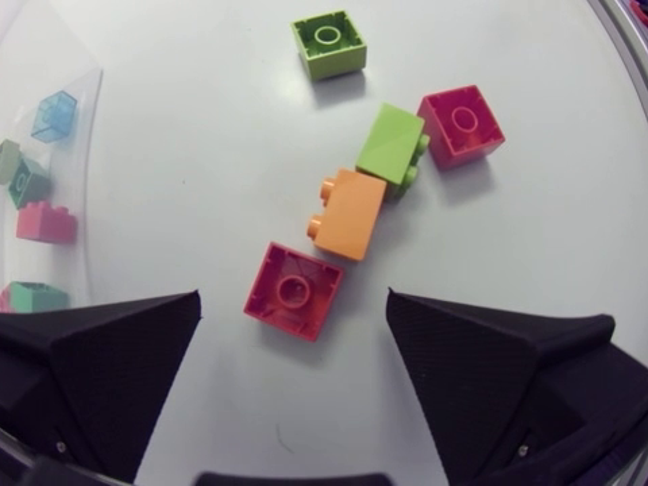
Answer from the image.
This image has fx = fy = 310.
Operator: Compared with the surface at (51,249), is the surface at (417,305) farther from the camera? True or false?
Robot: False.
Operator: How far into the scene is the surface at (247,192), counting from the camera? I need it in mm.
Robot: 148 mm.
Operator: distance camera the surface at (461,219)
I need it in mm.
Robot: 140 mm.
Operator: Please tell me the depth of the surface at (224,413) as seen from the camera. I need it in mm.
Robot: 137 mm.
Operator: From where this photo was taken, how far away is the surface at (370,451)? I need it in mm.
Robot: 131 mm.
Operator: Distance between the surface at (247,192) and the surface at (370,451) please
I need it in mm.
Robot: 149 mm.
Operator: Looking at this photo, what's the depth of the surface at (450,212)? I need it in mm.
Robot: 141 mm.
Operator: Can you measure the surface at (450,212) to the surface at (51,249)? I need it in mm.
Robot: 253 mm.
